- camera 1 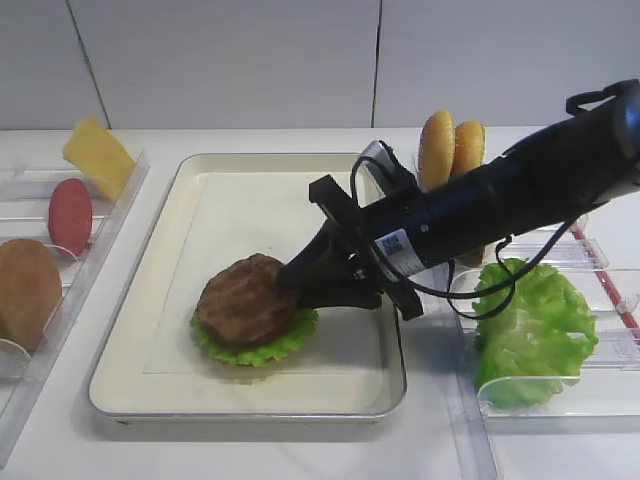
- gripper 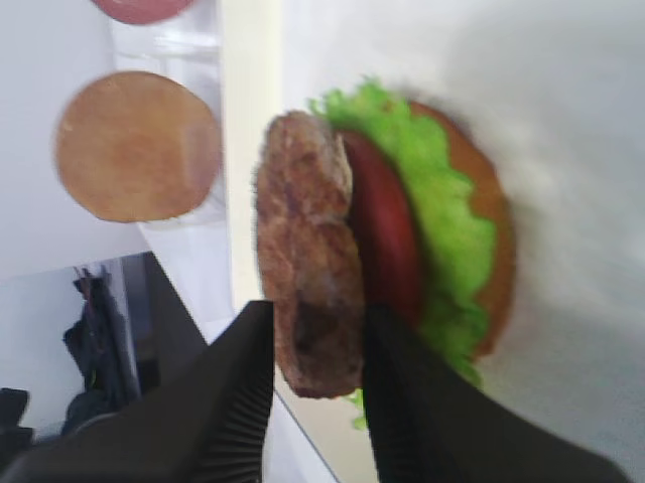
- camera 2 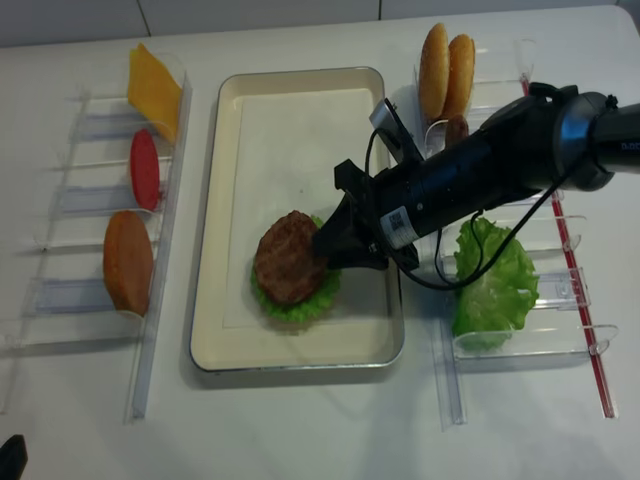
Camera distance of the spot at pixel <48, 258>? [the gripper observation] 715 millimeters
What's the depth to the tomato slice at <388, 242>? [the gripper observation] 127 millimeters
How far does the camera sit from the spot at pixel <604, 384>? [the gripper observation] 115 millimeters
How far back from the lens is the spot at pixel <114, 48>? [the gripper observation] 666 millimeters
